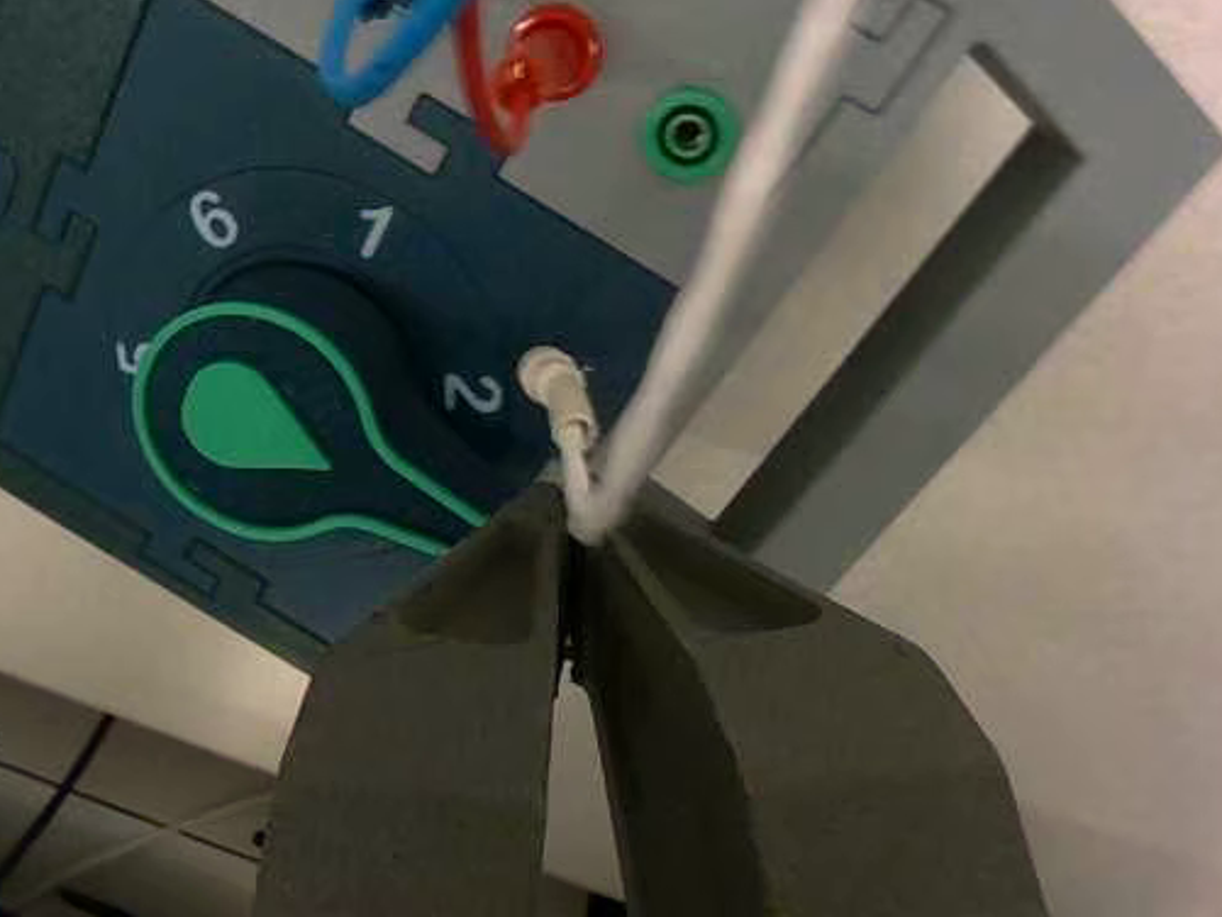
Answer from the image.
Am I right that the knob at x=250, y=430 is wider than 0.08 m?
no
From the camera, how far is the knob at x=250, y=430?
163 mm
